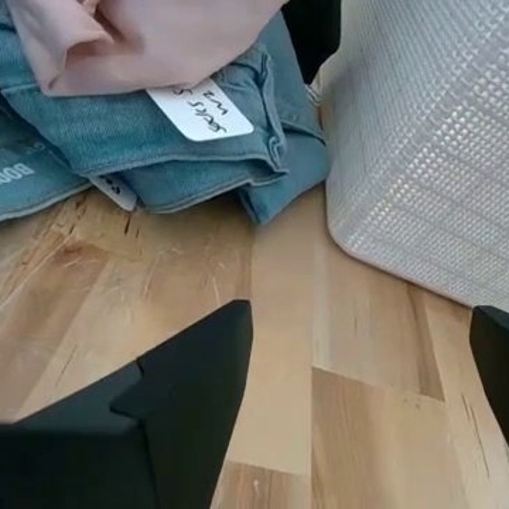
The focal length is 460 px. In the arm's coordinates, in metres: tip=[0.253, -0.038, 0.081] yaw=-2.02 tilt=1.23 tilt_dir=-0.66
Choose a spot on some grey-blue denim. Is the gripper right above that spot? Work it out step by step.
Grey-blue denim: pixel (4, 135)
Going straight down, the gripper lands at: (201, 474)
Gap right in the image ≈ -0.126 m
Gap up in the image ≈ 0.129 m
Image right, in the arm's axes = (cos(yaw), sin(yaw)) = (cos(-2.02), sin(-2.02)) = (-0.434, -0.901)
Image up, in the arm's axes = (-sin(yaw), cos(yaw)) = (0.901, -0.434)
Move = gap right * image right + gap up * image up = -0.126 * (-0.434, -0.901) + 0.129 * (0.901, -0.434) = (0.171, 0.058) m
Goal = tip + move = (0.253, -0.038) + (0.171, 0.058) = (0.424, 0.020) m
Length of the move = sqrt(0.171^2 + 0.058^2) = 0.181 m
Lined up (within 0.02 m)? 0.181 >= 0.02, so no
